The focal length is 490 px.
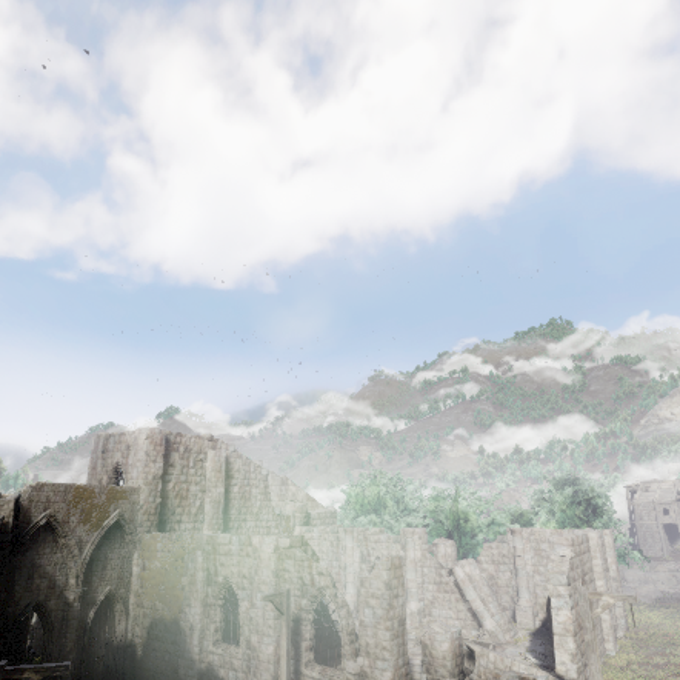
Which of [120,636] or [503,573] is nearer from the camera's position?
[120,636]

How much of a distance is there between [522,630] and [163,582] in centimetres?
2134

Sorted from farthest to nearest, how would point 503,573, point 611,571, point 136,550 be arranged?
point 503,573 → point 611,571 → point 136,550

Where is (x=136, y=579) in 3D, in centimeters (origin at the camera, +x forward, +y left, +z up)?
(2487, 1116, -1315)

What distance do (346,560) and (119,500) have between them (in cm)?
1664

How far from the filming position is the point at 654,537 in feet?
239

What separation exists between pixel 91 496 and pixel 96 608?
558 cm

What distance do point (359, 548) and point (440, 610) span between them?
658 cm

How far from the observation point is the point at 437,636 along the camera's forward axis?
68.3ft

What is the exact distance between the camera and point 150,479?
27.0 m

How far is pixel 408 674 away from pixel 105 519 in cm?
1639

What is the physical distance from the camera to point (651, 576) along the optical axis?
62414 mm

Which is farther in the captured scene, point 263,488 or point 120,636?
point 263,488

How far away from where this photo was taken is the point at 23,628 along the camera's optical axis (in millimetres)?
19129

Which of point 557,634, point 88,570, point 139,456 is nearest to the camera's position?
point 557,634

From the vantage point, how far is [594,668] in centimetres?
1492

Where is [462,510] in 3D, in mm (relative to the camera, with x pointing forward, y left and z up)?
(40830, -9843, -14286)

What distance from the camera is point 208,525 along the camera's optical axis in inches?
1168

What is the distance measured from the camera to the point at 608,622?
83.8 ft

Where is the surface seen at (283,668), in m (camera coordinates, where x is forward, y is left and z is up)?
(17.04, 2.10, -12.13)

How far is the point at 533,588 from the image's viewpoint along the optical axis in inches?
1265

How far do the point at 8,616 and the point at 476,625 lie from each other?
24.9 meters

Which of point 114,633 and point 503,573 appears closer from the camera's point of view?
point 114,633
